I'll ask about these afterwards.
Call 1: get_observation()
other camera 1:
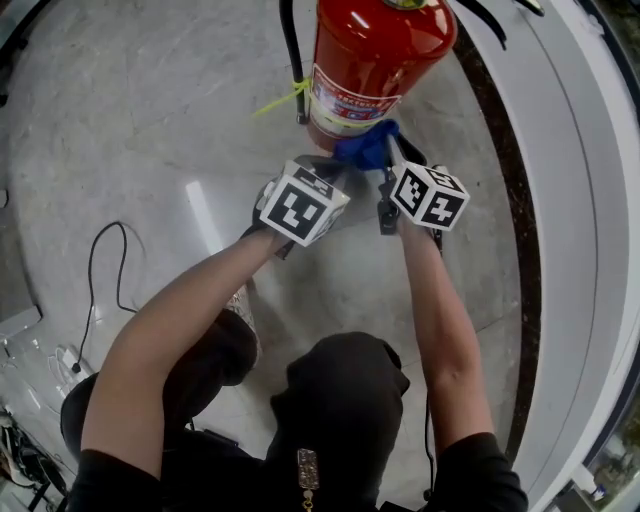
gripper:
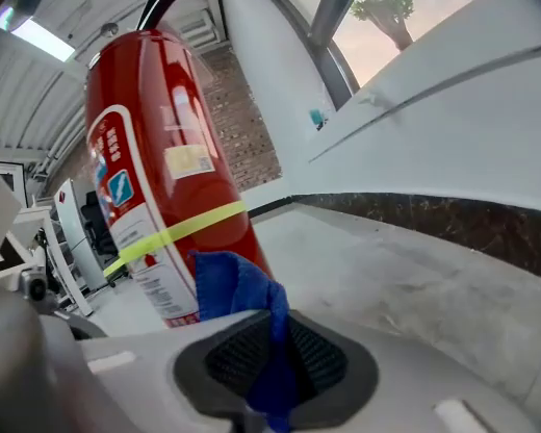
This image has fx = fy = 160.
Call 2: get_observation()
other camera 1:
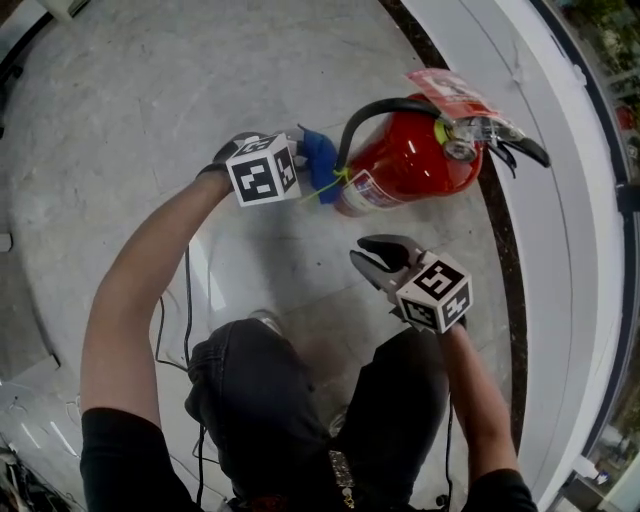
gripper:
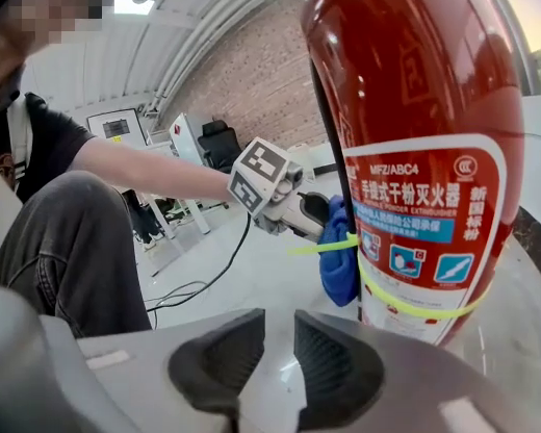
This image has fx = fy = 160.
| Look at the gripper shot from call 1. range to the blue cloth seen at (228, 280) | 90 mm |
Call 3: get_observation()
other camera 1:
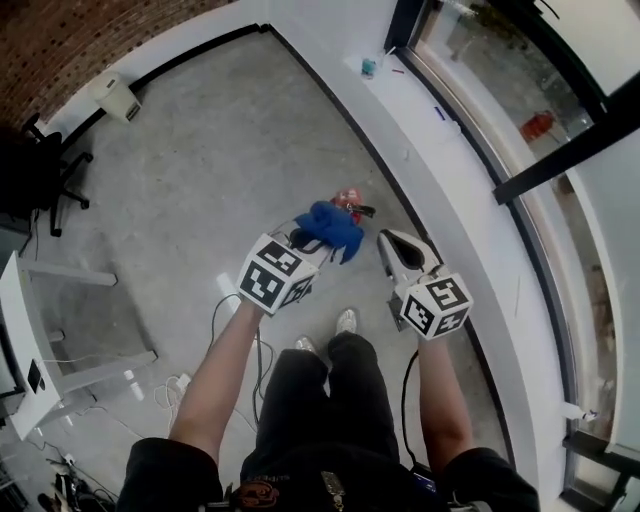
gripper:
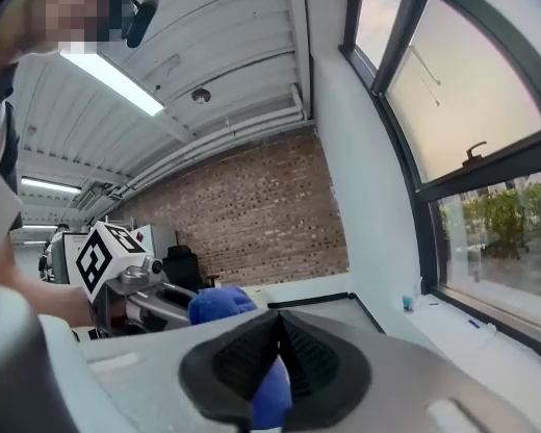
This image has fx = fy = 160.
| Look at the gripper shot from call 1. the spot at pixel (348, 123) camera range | 433 mm |
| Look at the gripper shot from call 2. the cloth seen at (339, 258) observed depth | 177 mm |
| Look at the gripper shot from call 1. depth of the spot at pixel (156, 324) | 324 mm |
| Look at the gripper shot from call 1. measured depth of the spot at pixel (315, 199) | 1017 mm |
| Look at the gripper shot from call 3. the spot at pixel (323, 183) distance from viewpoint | 2087 mm |
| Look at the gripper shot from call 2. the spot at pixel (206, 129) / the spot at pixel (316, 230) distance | 2276 mm |
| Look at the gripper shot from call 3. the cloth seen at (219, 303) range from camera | 122 mm |
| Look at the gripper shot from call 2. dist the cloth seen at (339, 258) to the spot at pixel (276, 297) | 274 mm |
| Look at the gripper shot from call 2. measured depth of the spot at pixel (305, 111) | 1704 mm |
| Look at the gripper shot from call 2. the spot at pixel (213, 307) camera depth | 426 mm |
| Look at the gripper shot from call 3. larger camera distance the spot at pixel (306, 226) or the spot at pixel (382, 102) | The spot at pixel (306, 226) |
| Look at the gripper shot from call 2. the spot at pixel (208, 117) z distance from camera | 2385 mm |
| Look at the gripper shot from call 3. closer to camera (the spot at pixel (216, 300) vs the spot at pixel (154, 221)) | The spot at pixel (216, 300) |
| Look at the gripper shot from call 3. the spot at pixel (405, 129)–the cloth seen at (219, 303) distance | 1320 mm |
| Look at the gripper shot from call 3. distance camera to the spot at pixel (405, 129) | 779 mm |
